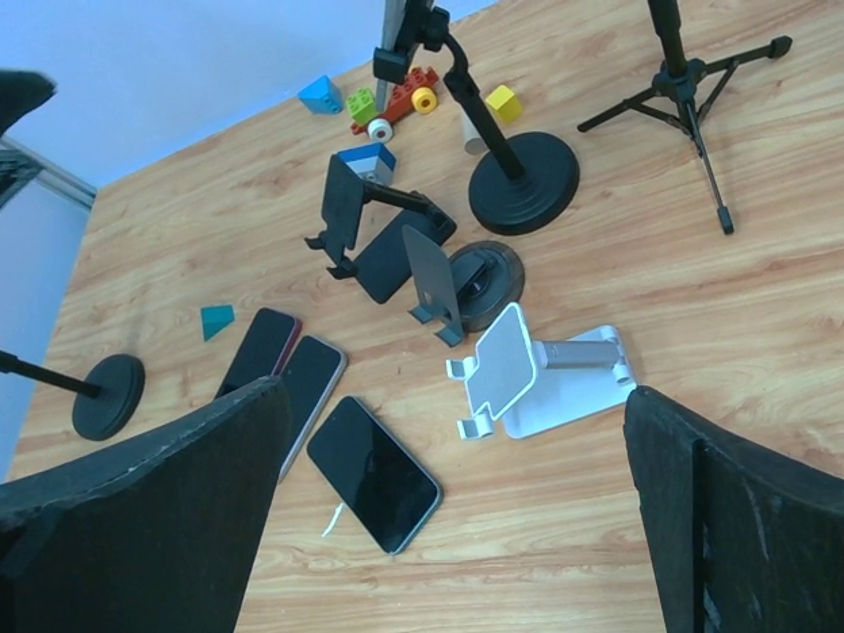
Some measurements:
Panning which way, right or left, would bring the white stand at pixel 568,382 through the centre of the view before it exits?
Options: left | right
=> right
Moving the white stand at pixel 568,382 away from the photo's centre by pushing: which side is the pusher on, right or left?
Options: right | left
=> left
